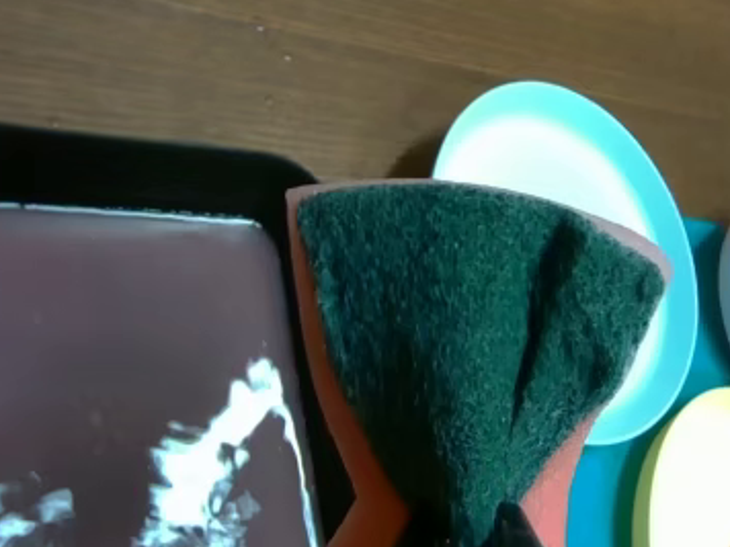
> Taking depth into account, what's the distance between the surface at (x=540, y=459) and the surface at (x=357, y=324)?
Looks like 30 mm.
> In the actual world, the surface at (x=515, y=128) is how far from the surface at (x=484, y=265)?
~276 mm
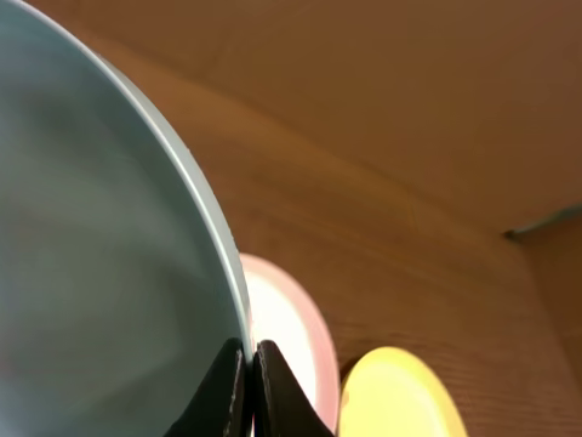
> Taking depth into account, what's the distance between the light blue plate at (x=23, y=219) and the yellow-green plate at (x=397, y=395)?
Looks like 392 mm.
> In the actual world, the white plate at (x=291, y=330) is how far from the surface at (x=485, y=322)?
~381 mm
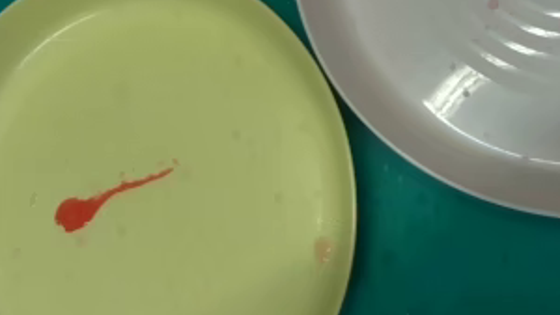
> Taking depth into account, what's the distance between the yellow-green plate at (x=131, y=204) and the surface at (x=297, y=43)?
Looks like 93 mm.
> In the actual world, the surface at (x=286, y=297) is how far from the surface at (x=182, y=185)?
~58 mm
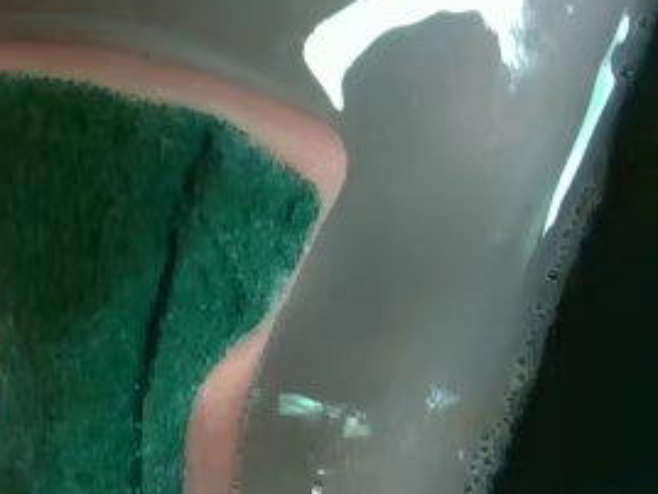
> Taking depth into account, what's the distance between the surface at (x=337, y=345) and the green sponge at (x=109, y=396)?
Looks like 41 mm.
> In the actual world, the surface at (x=185, y=229) is how far from the surface at (x=482, y=111)?
~48 mm
